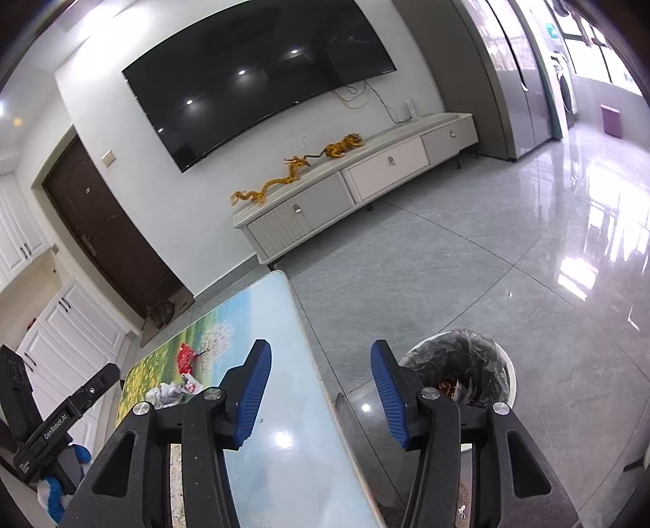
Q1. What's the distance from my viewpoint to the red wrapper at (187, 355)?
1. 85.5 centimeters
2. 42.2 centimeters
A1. 2

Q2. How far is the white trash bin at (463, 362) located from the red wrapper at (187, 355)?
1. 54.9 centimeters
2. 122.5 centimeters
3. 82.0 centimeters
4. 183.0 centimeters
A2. 1

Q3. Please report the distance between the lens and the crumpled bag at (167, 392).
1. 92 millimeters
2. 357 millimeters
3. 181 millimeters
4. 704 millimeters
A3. 2

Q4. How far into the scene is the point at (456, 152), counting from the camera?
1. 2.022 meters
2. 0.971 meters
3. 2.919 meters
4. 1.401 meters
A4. 4

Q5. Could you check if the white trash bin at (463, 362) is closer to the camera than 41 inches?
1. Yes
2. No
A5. 1

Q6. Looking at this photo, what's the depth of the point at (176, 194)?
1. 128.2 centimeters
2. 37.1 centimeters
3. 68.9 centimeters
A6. 1

